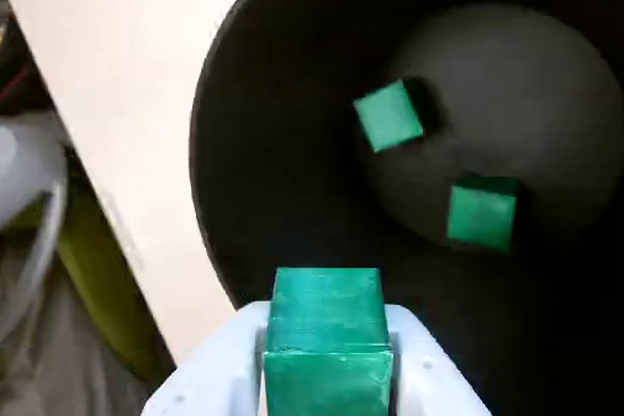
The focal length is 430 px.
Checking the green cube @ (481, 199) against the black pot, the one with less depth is the black pot.
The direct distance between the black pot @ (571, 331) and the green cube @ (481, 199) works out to 5.4 centimeters.
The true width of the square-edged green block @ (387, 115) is 2.4 centimeters.
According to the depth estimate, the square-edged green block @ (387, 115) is 18.5 centimeters from the camera.
